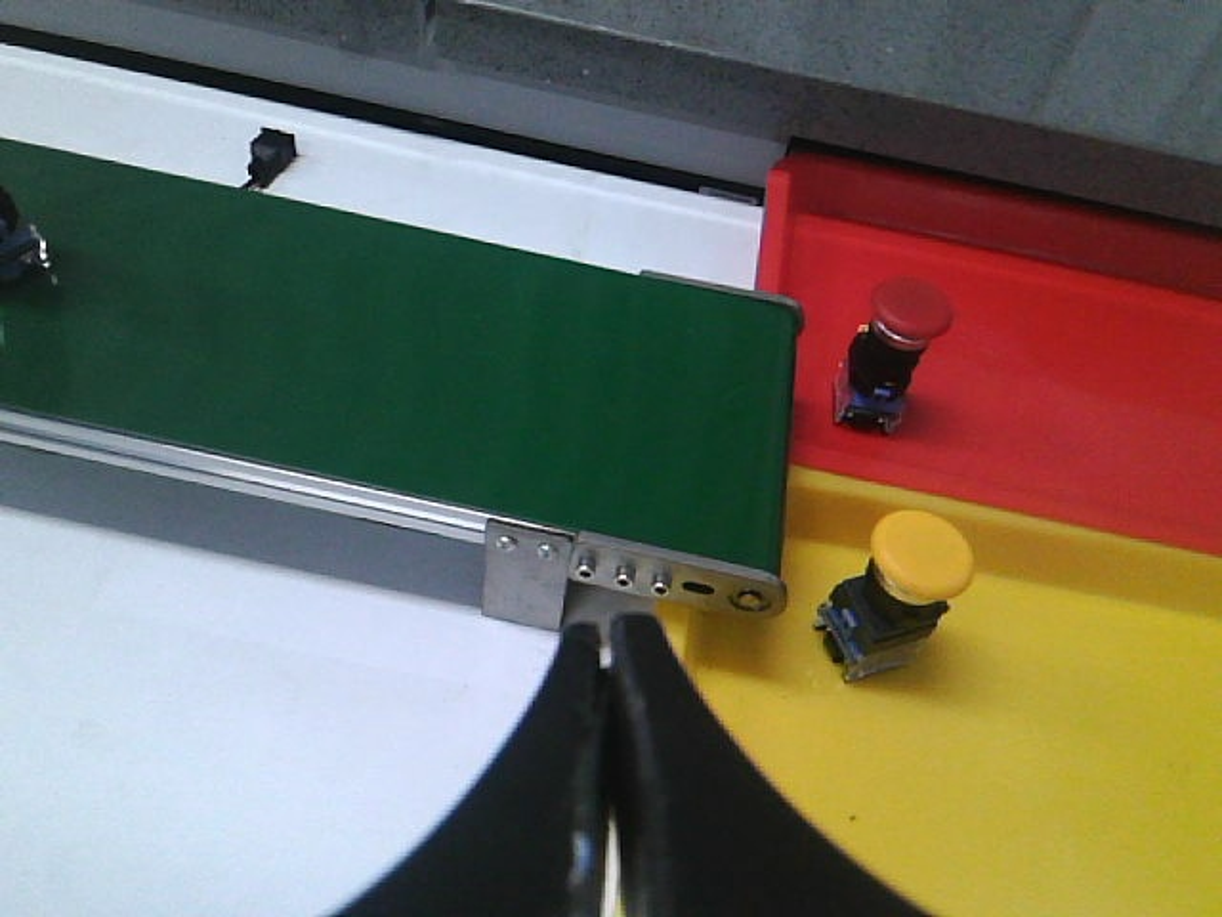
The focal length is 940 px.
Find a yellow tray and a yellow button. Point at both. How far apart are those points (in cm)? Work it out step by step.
Yellow tray: pixel (1033, 768), depth: about 37.4 cm
Yellow button: pixel (923, 554), depth: about 34.3 cm
Difference in the image plane: about 10.3 cm
Depth difference = 37.4 - 34.3 = 3.1 cm
Straight-line distance = sqrt(difference in the image plane^2 + depth difference^2) = sqrt(10.3^2 + 3.1^2) = 10.8 cm
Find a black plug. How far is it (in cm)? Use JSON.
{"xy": [273, 151], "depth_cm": 56.4}
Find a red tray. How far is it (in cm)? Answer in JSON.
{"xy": [1066, 402], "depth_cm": 50.9}
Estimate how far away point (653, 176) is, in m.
0.609
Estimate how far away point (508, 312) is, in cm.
41.0
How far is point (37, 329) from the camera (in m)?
0.375
